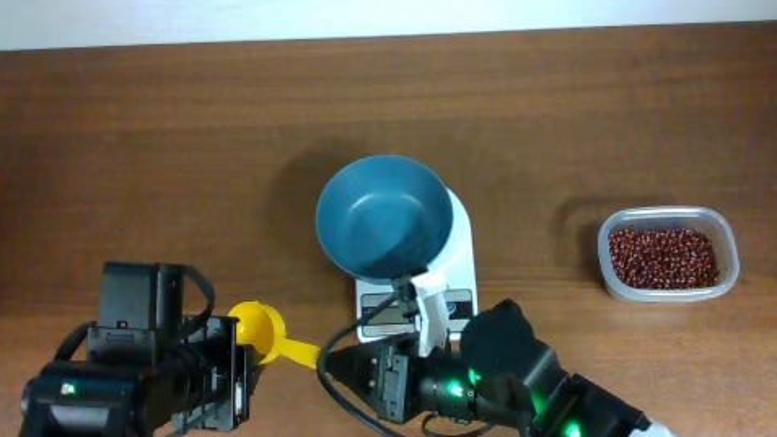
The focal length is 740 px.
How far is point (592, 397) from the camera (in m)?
0.583
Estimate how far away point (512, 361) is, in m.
0.538
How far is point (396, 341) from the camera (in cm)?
64.4
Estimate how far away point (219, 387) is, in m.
0.642
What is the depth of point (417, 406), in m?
0.645
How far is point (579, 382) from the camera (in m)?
0.604
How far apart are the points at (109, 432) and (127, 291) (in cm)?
11.4
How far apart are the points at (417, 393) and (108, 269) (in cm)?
26.8
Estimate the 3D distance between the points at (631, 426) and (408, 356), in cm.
18.2
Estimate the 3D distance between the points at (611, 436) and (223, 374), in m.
0.326
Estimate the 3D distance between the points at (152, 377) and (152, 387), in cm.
1.8
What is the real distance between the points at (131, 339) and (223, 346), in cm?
12.0
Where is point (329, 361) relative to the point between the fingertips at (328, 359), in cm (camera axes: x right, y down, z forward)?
0.2, 0.0, -1.0
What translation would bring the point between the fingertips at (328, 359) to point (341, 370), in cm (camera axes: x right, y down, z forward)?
1.4, 0.8, -1.7
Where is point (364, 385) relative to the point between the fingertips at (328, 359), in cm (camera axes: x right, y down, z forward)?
3.5, 2.0, -2.6
